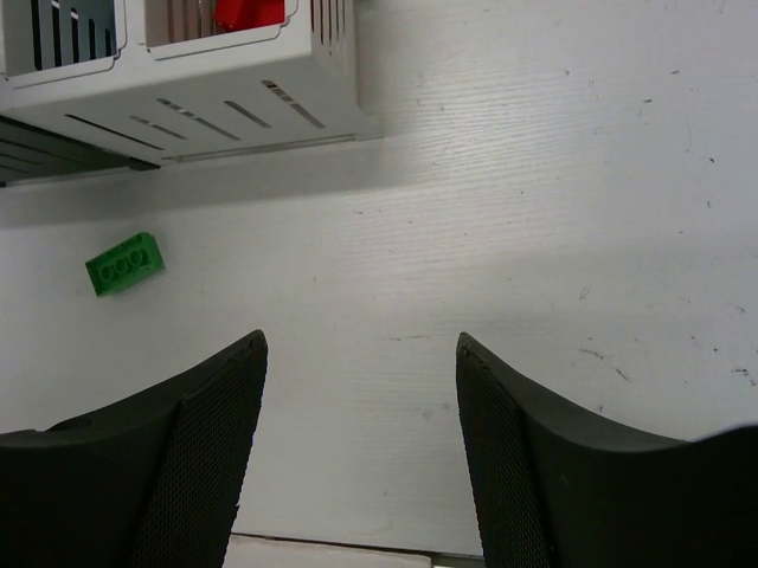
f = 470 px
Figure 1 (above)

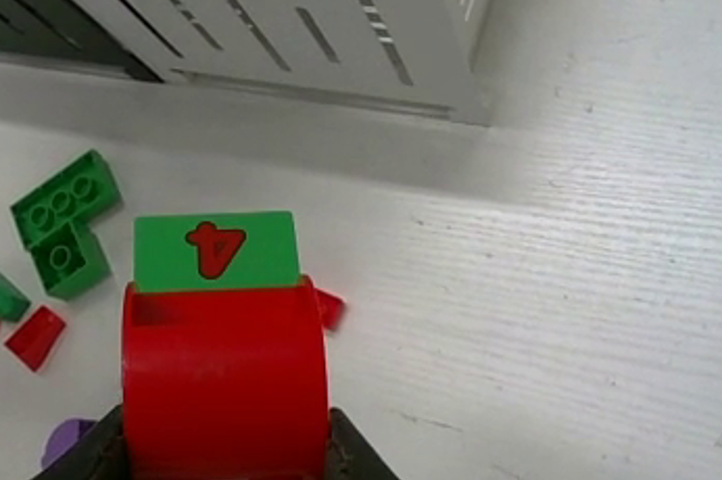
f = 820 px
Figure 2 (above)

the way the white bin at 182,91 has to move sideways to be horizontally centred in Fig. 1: right.
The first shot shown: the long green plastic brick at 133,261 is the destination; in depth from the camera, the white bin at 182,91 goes farther
